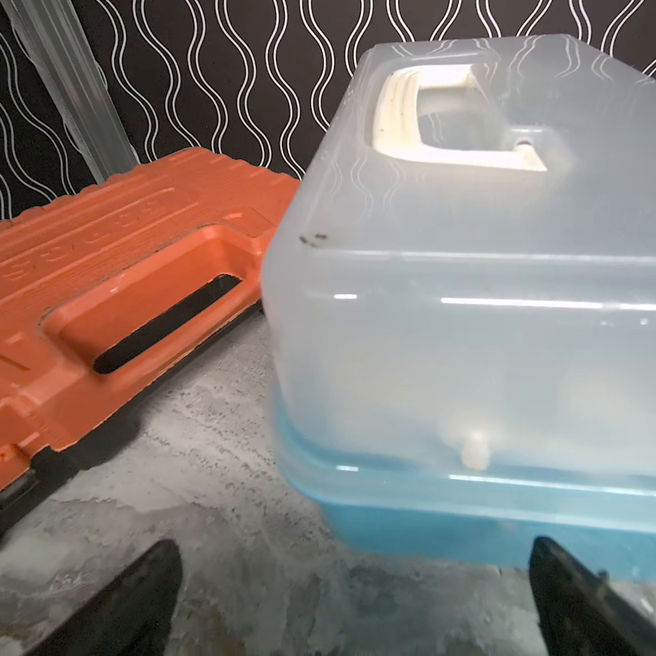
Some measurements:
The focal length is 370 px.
[INFO] the white handle at x=392, y=144 distance along gripper axis: 83 mm
[INFO] in-hand camera vertical offset from the gripper axis to the white handle at x=392, y=144: 78 mm up
[INFO] the white handle at x=392, y=144 side-to-side offset from the fingertips: 12 mm right
